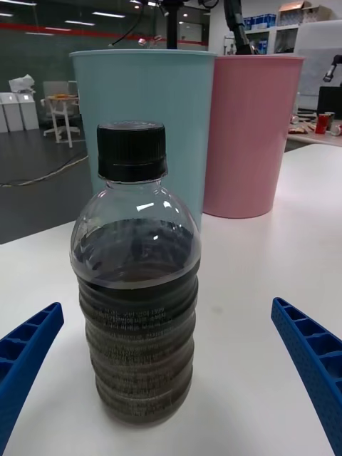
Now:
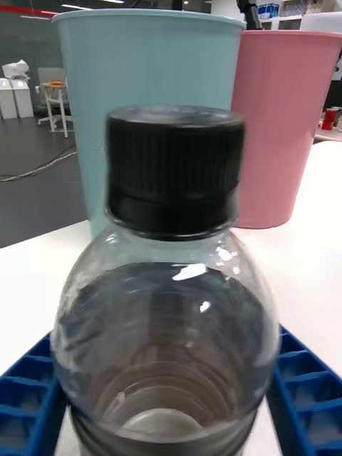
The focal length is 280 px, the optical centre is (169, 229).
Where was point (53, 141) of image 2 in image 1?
[58, 151]
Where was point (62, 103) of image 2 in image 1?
[66, 115]
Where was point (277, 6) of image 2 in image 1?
[274, 16]
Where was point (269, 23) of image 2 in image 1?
[267, 33]
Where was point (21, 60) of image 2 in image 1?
[27, 75]
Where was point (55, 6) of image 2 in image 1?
[59, 22]
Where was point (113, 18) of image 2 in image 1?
[115, 56]
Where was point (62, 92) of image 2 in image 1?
[66, 105]
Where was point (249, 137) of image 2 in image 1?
[230, 142]
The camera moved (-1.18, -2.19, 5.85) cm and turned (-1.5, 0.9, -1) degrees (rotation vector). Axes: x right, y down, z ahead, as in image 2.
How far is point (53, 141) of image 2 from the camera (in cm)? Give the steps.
In image 1: (58, 151)
Lens distortion: small
With the camera's turn undone = (58, 151) rotated by (1.5, -0.9, 1) degrees = (53, 141)
Parallax in x = 53 - 53 = 0 px, too small to triangulate
Depth ~ 404.9 cm
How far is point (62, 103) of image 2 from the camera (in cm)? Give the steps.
In image 1: (66, 115)
Lens distortion: small
With the camera's turn undone = (66, 115) rotated by (1.5, -0.9, 1) degrees = (62, 104)
Parallax in y = 104 - 103 = 1 px, too small to triangulate
Depth ~ 418.8 cm
